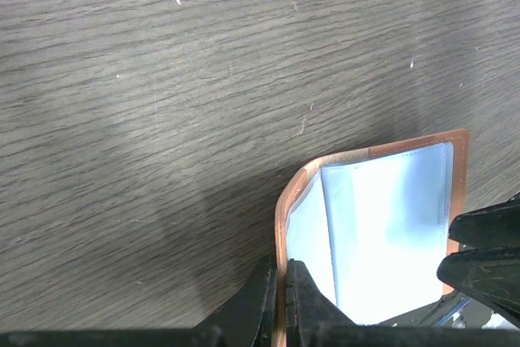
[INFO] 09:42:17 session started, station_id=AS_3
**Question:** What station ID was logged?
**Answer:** The logged station ID is AS_3.

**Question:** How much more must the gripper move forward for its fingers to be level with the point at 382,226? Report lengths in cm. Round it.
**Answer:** 4

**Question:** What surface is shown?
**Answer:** A grey wood-grain surface

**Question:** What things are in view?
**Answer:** A brown-edged item with a pale blue-white inside, black gripper parts, and a grey wood-grain surface.

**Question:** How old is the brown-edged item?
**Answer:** Can't tell from the photo

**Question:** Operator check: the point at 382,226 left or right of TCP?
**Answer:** right

